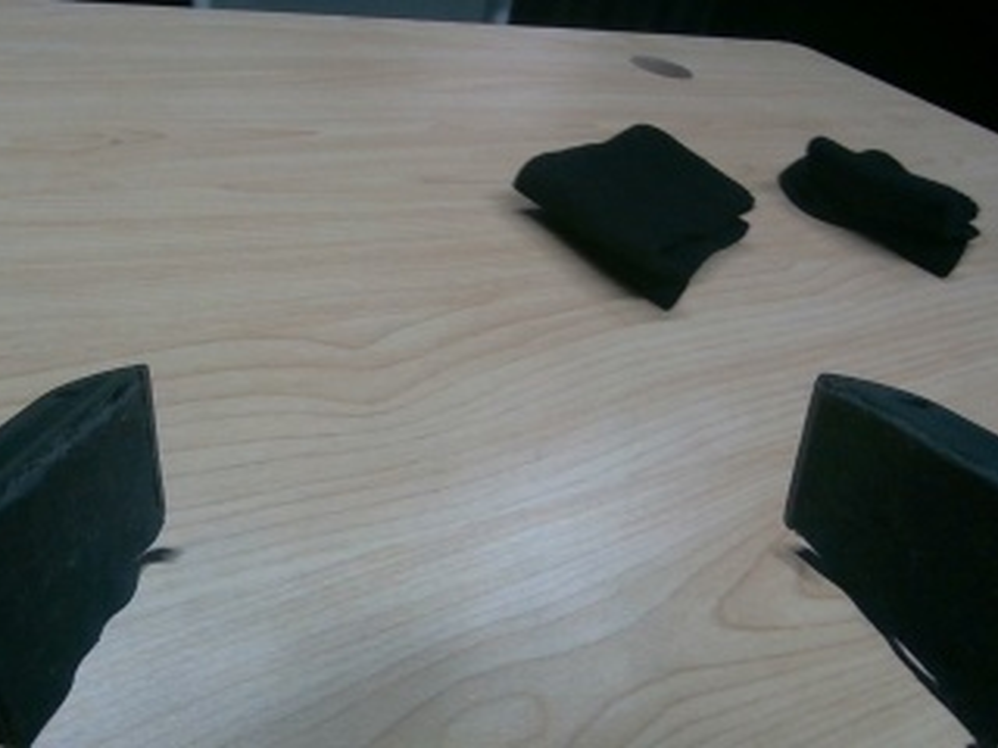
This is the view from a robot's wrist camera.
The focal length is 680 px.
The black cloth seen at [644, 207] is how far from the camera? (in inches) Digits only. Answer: 11.0
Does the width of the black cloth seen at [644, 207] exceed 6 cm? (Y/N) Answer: Y
